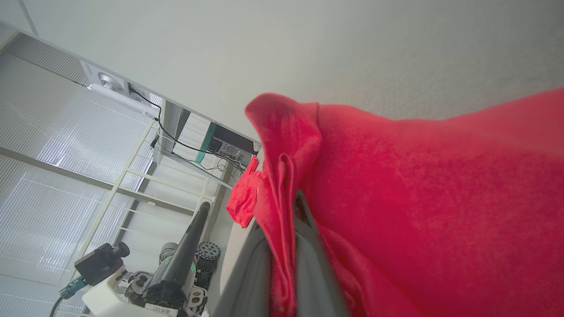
which is deeper pixel (x=356, y=95) or pixel (x=170, y=50) Answer: pixel (x=170, y=50)
What's the distance to pixel (x=171, y=210) from the camera position? Measure in cm. Answer: 234.4 centimetres
please estimate depth for pixel (x=489, y=50)
Measure in cm. Answer: 14.9 centimetres
